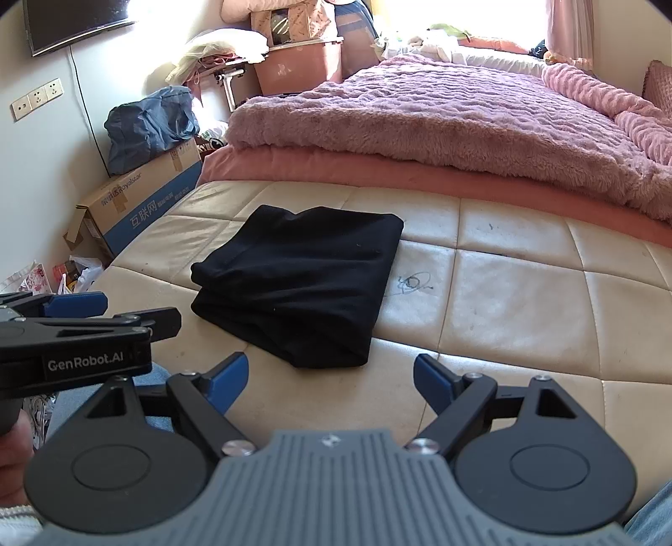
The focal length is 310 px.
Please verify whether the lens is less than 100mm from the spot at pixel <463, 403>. Yes.
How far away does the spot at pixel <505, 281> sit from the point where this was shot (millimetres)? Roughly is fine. 347
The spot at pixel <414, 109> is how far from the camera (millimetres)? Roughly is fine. 564
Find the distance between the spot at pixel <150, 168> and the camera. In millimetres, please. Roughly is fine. 1110
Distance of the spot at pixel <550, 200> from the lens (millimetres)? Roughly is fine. 459
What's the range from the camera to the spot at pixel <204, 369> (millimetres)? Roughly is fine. 313
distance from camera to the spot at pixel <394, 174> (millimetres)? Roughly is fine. 570
